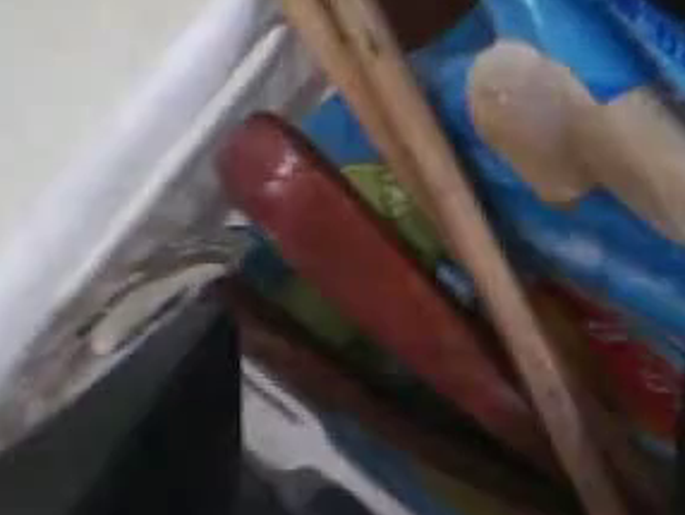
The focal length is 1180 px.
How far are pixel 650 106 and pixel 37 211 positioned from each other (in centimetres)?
13.9

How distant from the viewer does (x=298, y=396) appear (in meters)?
0.19

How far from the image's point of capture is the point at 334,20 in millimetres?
156

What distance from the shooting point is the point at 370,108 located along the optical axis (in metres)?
0.16

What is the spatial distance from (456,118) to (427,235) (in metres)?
0.03

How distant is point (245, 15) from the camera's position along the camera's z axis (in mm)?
240

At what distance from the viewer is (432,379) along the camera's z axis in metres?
0.18

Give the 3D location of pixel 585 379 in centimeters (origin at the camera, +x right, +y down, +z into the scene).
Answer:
(3.6, 1.8, 17.5)

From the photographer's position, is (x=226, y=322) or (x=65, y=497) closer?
(x=65, y=497)

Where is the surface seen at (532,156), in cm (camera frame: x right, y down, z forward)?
(2.5, -1.3, 15.4)

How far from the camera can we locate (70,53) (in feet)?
0.79

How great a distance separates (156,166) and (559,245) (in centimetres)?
10.0

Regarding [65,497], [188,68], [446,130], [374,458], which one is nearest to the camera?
[65,497]

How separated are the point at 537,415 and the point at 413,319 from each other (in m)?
0.02

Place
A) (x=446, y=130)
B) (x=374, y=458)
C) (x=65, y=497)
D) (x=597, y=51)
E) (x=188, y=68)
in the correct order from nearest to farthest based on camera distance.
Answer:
(x=65, y=497)
(x=597, y=51)
(x=446, y=130)
(x=374, y=458)
(x=188, y=68)

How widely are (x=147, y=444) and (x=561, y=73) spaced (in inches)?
2.81

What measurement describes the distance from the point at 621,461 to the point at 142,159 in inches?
4.44

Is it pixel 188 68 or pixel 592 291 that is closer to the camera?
pixel 592 291

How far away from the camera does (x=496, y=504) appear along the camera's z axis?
192 millimetres

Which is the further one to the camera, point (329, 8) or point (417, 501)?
point (417, 501)

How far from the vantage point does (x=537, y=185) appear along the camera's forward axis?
0.16 meters

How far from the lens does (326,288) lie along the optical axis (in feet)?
0.60

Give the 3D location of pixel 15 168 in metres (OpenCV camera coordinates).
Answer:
(-0.064, -0.018, 0.238)
